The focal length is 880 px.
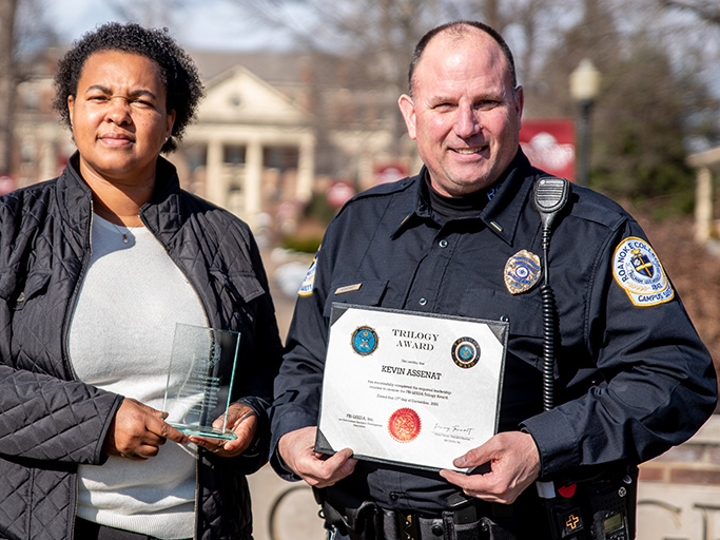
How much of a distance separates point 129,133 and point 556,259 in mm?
1336

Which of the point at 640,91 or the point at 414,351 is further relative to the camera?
the point at 640,91

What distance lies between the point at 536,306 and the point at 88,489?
1.40 m

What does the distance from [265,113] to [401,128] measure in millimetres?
46789

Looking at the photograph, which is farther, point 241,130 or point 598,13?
point 241,130

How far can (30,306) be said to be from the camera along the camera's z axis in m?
2.54

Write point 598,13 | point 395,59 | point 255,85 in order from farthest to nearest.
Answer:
point 255,85, point 395,59, point 598,13

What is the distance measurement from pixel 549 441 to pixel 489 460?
0.16 meters

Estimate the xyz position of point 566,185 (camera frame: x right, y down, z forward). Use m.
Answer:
(0.58, -0.24, 2.52)

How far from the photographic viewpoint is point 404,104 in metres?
2.77

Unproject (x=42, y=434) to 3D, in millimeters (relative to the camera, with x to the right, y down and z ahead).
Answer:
(-882, 455, 2434)

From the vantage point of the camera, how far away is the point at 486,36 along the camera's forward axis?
256 cm

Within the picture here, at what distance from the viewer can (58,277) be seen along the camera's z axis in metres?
2.57

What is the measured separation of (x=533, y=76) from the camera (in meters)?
19.6

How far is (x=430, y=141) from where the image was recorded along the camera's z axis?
258 cm

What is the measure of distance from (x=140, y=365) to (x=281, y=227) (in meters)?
41.1

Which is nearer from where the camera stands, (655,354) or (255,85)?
(655,354)

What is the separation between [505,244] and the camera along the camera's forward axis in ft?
8.28

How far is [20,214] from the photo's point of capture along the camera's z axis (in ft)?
8.74

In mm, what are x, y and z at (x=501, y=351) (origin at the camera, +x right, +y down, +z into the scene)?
(353, 205, 2222)

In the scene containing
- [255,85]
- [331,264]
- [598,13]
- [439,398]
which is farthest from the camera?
[255,85]

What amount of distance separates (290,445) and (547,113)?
18512mm

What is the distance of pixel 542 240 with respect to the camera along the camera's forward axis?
8.13 ft
